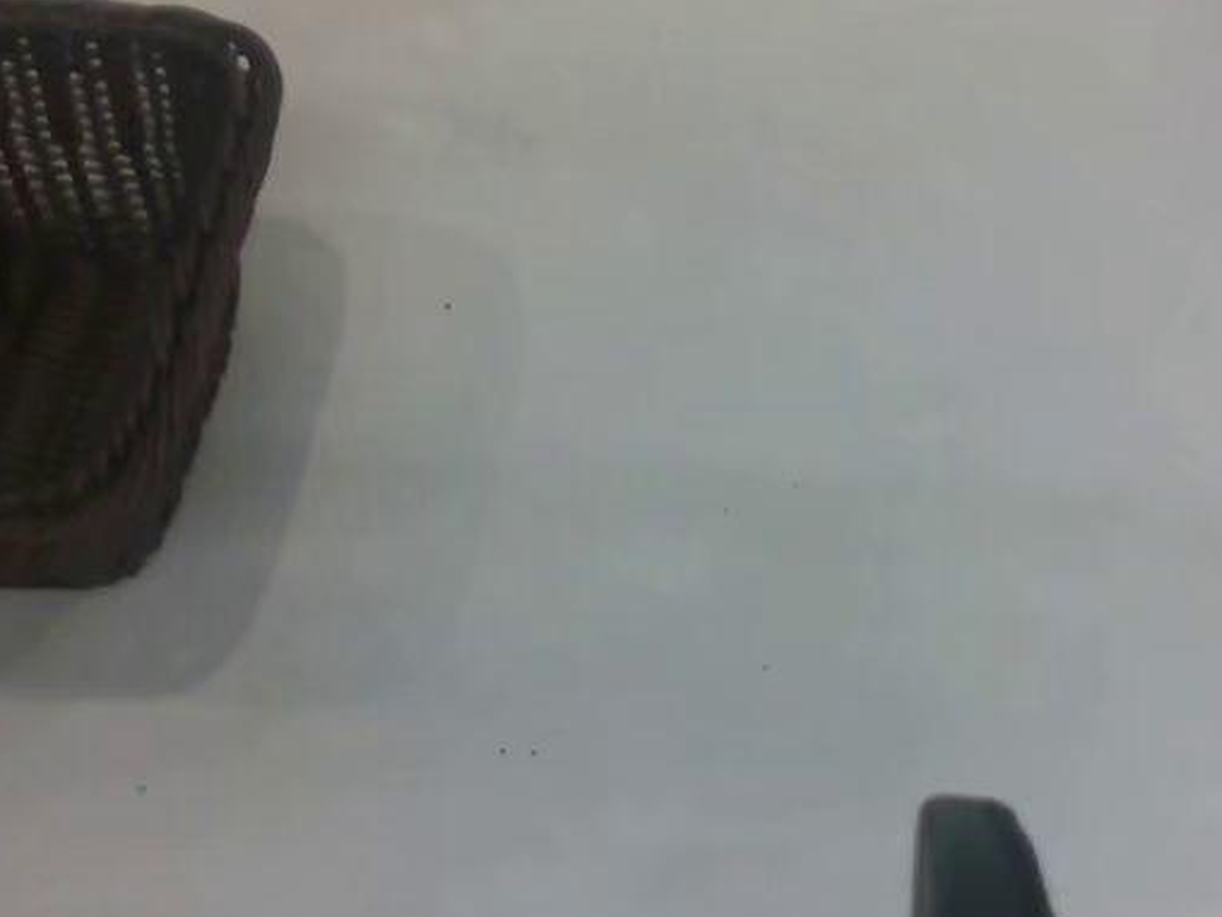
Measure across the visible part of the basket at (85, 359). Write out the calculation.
Physical size: about 18.6 cm
Opposite edges: (99, 1), (99, 586)
Size in the image = 586 - 1 = 585 px
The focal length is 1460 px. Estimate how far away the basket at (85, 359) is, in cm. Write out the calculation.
Distance = focal length * physical size / size in the image = 1460 * 18.6 / 585 = 46.4 cm
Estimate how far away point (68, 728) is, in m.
0.45
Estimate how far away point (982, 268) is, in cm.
56.0
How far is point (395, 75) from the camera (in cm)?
60.1
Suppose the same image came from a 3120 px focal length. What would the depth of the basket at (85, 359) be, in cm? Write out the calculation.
Distance = focal length * physical size / size in the image = 3120 * 18.6 / 585 = 99.2 cm
